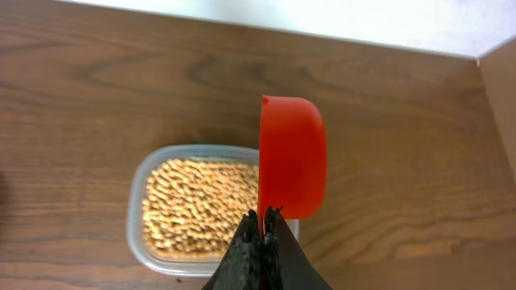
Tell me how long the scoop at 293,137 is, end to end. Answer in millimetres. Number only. 57
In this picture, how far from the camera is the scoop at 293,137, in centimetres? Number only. 11.1
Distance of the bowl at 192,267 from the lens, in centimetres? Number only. 23.5
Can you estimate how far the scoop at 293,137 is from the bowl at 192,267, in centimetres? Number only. 18.4
